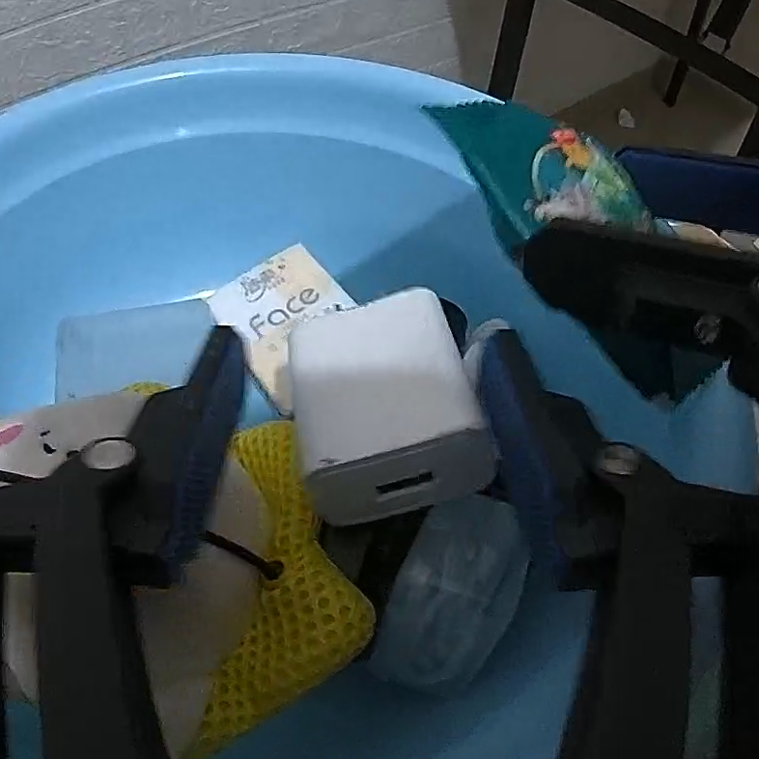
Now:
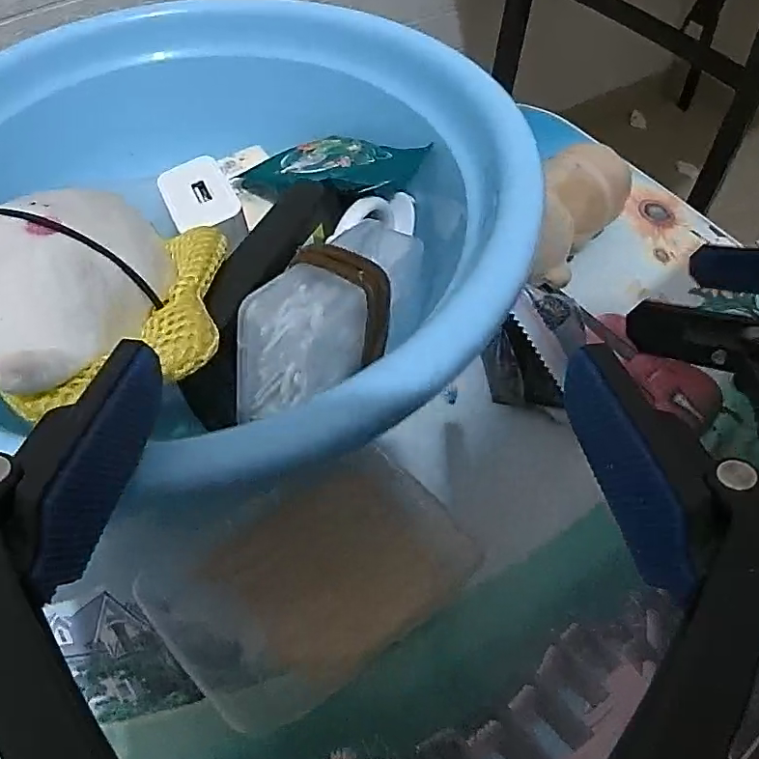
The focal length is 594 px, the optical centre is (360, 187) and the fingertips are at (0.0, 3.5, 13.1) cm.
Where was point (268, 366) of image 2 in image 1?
[427, 639]
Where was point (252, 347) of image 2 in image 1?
[406, 625]
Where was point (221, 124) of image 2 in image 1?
[250, 218]
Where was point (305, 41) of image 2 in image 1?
[342, 111]
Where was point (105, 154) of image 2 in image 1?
[115, 262]
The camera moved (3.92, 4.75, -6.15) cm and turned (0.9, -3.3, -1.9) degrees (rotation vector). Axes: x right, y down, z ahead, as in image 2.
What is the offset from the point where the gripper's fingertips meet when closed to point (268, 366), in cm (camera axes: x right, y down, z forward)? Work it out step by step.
Same point in image 1: (427, 639)
Lens distortion: too large to triangulate
Estimated depth ≈ 15.5 cm
Right of the camera ≈ -2.5 cm
Down from the camera ≈ 4.9 cm
Offset = (right, down, depth) − fingertips = (-2.5, 4.9, 15.5) − (0.0, 3.5, 13.1) = (-2.5, 1.4, 2.4) cm
Would closing now pinch that exact spot? no
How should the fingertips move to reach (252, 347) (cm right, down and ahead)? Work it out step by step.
Same point in image 1: (406, 625)
Lens distortion: too large to triangulate
Estimated depth ≈ 15.6 cm
Right of the camera ≈ -2.9 cm
Down from the camera ≈ 4.4 cm
Offset = (right, down, depth) − fingertips = (-2.9, 4.4, 15.6) − (0.0, 3.5, 13.1) = (-2.9, 0.9, 2.5) cm
Would closing now pinch that exact spot? no
